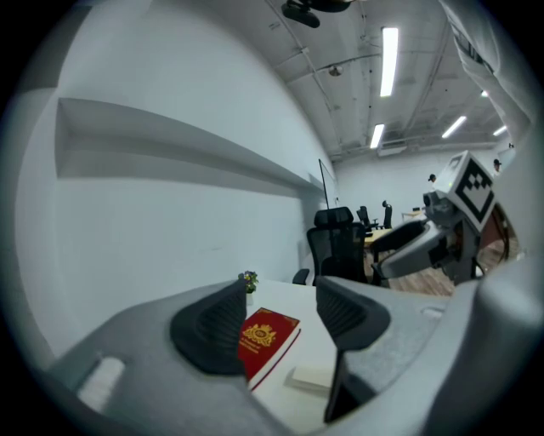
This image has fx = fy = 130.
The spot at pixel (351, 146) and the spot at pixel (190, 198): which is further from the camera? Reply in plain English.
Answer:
It's the spot at pixel (351, 146).
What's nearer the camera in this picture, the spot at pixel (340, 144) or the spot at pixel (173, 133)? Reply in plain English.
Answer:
The spot at pixel (173, 133), I think.
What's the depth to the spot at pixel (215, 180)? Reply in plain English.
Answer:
That's 54.7 centimetres.
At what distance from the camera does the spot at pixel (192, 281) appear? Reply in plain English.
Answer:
40.5 centimetres from the camera.
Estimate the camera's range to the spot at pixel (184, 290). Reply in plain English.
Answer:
37.3 centimetres or so.
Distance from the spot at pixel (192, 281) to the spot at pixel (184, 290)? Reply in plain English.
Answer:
About 4.5 centimetres apart.
